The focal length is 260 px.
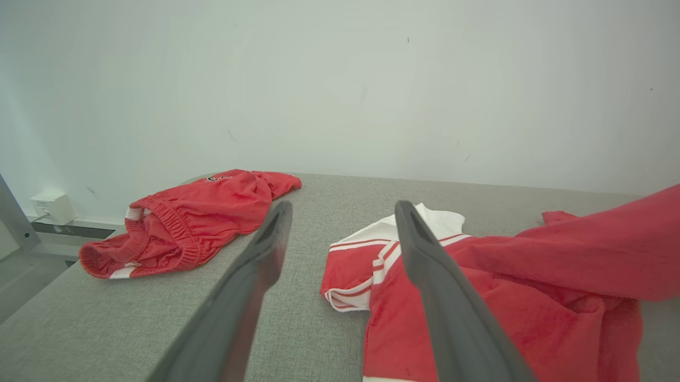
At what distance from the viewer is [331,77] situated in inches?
21.82

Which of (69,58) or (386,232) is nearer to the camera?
(386,232)

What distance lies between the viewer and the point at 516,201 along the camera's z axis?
1.329ft

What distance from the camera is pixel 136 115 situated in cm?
60.8

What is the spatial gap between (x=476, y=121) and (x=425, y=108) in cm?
12.4

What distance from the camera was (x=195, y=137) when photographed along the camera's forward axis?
2.055 feet

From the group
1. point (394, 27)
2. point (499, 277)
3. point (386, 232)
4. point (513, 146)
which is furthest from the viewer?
point (513, 146)

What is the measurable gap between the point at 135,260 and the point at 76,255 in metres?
0.628

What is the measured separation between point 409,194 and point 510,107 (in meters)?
0.375

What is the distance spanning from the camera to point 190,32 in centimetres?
52.6

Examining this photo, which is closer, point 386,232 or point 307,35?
point 386,232

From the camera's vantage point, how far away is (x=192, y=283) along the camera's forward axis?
0.241 m

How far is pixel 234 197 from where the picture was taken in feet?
1.018

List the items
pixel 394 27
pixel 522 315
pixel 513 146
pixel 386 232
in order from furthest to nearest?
pixel 513 146, pixel 394 27, pixel 386 232, pixel 522 315

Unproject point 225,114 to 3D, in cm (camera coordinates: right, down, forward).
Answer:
(-27.5, -21.1, 59.9)

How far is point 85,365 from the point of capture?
6.92 inches

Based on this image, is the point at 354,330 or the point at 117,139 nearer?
the point at 354,330

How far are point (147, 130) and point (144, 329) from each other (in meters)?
0.606

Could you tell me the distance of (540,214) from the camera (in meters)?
0.368

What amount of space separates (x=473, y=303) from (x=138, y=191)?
2.895 ft

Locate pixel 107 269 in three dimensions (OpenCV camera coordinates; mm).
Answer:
(-231, 65, 241)

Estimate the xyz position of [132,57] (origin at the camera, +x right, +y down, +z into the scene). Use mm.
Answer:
(-475, -333, 550)

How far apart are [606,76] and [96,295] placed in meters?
0.937
